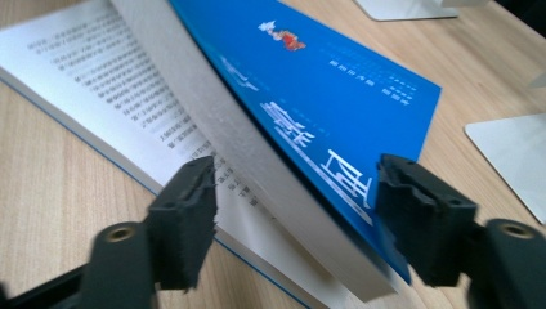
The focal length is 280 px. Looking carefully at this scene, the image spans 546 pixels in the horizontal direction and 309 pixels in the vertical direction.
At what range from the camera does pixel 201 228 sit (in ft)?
0.251

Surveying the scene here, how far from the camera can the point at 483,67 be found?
28.0 cm

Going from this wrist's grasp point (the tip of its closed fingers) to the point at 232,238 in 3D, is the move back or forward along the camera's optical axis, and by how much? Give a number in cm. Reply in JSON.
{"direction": "forward", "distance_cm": 2.1}

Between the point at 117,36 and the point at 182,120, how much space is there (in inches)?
3.34

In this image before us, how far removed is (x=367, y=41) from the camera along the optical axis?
0.265 m

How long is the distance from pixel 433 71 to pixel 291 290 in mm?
237

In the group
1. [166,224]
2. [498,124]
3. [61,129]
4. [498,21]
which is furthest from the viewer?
[498,21]

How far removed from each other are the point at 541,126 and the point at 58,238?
35.0 centimetres

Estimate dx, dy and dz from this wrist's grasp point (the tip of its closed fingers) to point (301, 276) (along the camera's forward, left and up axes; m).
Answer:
(0.017, -0.005, -0.050)

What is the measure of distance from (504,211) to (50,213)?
0.257 meters

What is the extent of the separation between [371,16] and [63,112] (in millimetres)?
287

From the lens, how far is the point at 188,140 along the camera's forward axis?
15.7 centimetres

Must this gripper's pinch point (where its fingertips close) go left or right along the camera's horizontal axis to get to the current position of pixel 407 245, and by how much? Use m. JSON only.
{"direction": "right", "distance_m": 0.029}

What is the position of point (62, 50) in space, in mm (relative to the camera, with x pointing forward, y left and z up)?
(173, 131, 65)

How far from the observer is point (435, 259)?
0.068 m

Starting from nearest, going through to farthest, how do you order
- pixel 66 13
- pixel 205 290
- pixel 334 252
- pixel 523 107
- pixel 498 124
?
pixel 334 252 → pixel 205 290 → pixel 66 13 → pixel 498 124 → pixel 523 107

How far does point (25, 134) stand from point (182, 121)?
0.081 meters

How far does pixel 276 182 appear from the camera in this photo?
98mm

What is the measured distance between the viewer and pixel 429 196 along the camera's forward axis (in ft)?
0.235

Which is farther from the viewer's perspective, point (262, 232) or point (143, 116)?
point (143, 116)

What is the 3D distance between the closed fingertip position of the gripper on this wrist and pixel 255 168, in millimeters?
16

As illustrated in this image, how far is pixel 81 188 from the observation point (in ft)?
0.450

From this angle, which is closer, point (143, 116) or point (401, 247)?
point (401, 247)

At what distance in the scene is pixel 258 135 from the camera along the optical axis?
11.4cm

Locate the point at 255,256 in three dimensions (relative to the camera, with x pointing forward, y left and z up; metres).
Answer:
(0.132, 0.008, -0.048)

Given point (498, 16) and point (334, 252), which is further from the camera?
point (498, 16)

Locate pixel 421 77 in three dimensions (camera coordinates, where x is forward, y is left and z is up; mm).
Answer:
(236, -126, 65)
